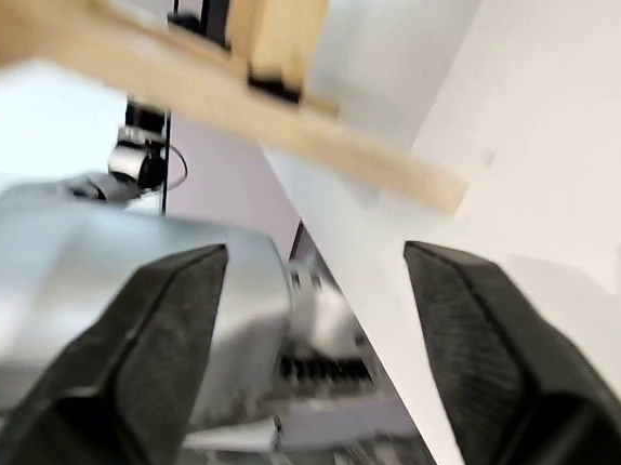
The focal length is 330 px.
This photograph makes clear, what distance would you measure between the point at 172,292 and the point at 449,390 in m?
0.065

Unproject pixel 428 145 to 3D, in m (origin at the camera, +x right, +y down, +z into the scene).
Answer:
(0.077, -0.057, 0.219)

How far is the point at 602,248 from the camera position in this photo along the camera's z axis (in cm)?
12.5

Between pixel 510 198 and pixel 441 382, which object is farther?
pixel 510 198

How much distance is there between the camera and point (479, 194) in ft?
0.589

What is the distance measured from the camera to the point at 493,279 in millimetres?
67

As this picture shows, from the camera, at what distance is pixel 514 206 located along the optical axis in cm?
16.1

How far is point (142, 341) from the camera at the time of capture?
0.182 feet

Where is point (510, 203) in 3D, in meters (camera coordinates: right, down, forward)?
(0.097, -0.014, 0.163)

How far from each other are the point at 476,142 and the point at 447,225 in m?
0.048

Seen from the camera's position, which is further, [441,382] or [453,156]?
[453,156]

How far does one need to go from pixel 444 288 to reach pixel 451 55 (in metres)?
0.190

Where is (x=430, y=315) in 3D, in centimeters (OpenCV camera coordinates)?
(3.1, 2.1, 8.5)

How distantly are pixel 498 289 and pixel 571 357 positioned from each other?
16mm

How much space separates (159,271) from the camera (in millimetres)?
70

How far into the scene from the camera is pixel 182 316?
70 millimetres

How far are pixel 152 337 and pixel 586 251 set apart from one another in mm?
154

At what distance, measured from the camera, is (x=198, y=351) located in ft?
0.261

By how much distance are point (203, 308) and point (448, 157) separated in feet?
0.575

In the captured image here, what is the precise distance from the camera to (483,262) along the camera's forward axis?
7.3 cm

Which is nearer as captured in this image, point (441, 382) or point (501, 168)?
point (441, 382)
